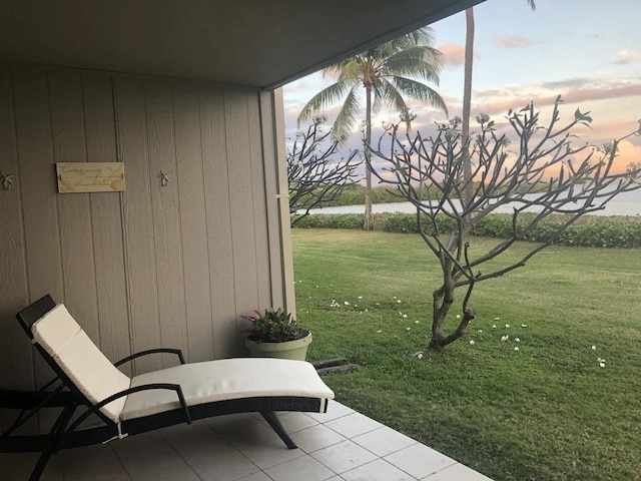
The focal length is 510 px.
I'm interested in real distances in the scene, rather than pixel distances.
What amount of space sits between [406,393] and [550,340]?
2082 millimetres

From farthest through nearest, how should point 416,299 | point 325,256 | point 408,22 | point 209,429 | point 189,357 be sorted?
point 325,256
point 416,299
point 189,357
point 209,429
point 408,22

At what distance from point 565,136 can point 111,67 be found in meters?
3.59

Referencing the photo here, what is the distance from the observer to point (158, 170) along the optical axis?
13.4 ft

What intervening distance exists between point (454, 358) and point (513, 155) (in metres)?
2.05

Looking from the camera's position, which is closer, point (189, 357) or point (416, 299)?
point (189, 357)

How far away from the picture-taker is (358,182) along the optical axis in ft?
21.7

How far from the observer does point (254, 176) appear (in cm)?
457

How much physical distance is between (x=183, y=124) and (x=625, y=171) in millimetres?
3533

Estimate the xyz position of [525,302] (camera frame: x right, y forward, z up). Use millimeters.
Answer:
(2775, 6965, -835)

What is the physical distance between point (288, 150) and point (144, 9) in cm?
416

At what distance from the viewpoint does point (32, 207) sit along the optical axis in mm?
3568

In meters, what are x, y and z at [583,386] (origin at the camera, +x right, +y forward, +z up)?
(2.23, 4.35, -1.23)

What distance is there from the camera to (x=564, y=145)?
429 cm

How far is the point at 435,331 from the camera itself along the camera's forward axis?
525 cm

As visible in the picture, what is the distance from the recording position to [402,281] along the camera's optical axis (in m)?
8.94

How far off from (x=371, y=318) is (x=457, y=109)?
314 inches

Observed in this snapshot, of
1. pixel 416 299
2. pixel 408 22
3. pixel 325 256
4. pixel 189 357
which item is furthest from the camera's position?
pixel 325 256

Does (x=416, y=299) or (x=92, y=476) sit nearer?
(x=92, y=476)

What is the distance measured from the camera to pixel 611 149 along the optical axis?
158 inches

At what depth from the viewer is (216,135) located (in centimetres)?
435

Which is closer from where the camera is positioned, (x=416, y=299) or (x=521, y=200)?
(x=521, y=200)

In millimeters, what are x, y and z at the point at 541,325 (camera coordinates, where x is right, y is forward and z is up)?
(2565, 5969, -983)
